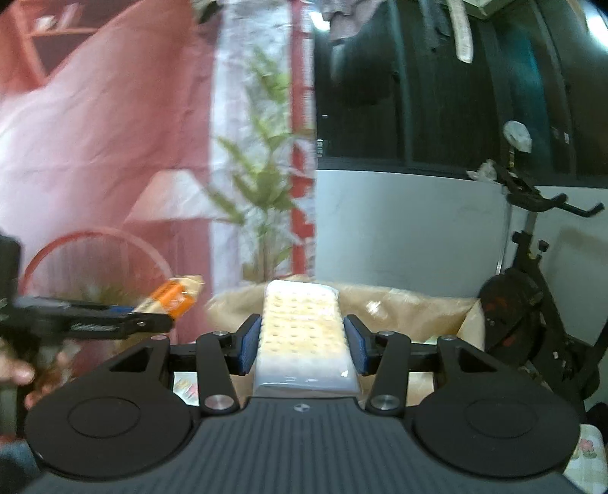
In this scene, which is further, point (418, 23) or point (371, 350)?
point (418, 23)

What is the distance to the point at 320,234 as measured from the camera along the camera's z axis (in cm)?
123.6

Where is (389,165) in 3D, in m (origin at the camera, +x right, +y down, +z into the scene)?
(0.437, -0.425, 1.324)

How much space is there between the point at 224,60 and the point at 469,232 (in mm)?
1354

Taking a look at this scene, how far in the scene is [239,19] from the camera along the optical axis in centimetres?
63.3

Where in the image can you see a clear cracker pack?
[304, 334]

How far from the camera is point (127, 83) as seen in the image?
1.542 feet

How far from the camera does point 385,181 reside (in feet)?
4.053

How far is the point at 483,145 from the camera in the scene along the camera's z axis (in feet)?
4.468

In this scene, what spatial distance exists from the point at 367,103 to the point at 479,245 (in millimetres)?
973

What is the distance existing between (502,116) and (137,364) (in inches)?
78.43

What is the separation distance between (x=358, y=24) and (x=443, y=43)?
397 millimetres

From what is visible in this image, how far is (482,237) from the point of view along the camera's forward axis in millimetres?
1313

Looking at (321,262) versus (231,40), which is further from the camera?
(321,262)

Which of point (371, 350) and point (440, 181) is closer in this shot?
point (371, 350)

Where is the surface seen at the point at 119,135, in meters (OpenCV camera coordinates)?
(-0.399, -0.252, 0.488)

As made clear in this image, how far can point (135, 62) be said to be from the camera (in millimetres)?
467

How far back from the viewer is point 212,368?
71 millimetres
